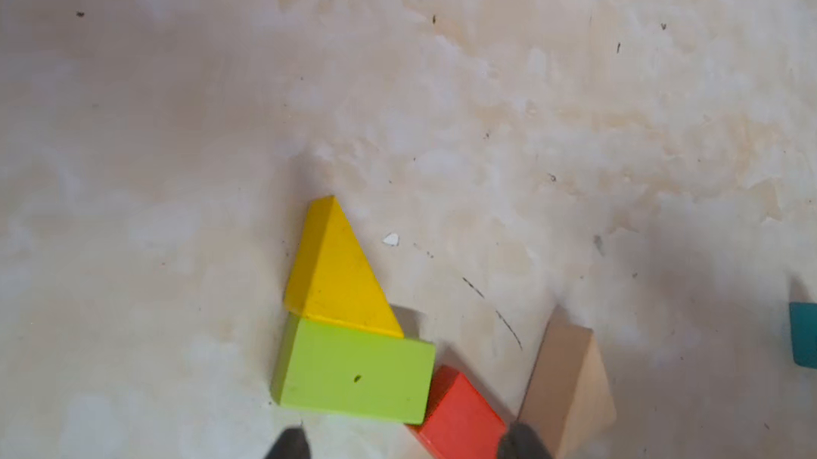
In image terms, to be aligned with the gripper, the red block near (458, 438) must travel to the left.
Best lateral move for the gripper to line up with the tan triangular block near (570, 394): right.
